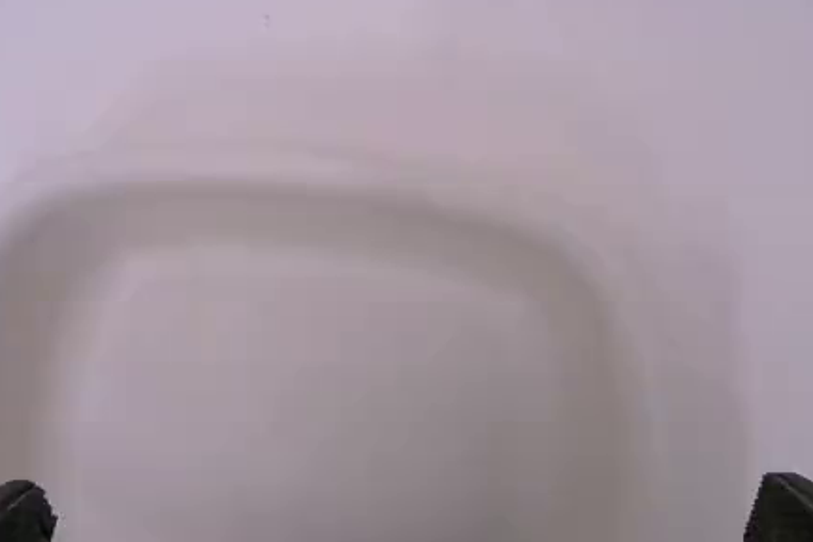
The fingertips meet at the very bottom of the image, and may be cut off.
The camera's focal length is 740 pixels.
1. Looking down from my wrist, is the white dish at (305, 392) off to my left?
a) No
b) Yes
b
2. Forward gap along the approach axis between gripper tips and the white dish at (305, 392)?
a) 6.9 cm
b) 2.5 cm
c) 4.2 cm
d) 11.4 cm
d
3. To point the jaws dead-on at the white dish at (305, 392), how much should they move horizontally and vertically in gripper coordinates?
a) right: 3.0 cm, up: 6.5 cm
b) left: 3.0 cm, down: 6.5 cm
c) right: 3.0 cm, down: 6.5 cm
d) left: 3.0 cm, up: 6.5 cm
b
